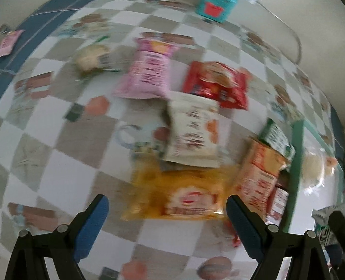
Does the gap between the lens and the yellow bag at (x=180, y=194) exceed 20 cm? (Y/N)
N
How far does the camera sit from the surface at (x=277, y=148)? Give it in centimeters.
18.1
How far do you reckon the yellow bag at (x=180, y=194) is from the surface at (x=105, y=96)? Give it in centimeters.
14.6
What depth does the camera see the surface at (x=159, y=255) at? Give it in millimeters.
136
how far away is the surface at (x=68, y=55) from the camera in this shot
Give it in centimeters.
18.2
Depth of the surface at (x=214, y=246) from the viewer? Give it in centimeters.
15.1
